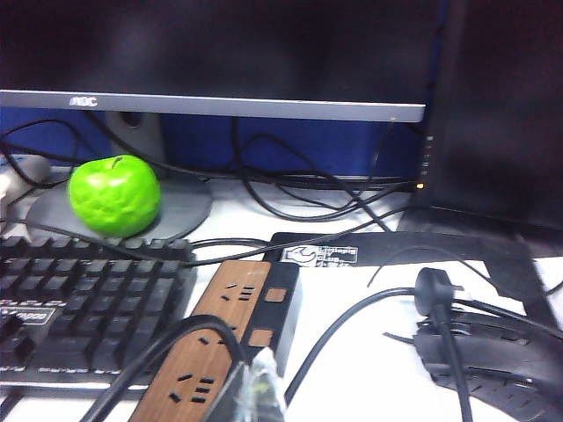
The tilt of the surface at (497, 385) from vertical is 46 deg.
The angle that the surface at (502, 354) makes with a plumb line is 64 deg.
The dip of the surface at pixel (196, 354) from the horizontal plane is 2 deg.
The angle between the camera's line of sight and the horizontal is 30 deg.
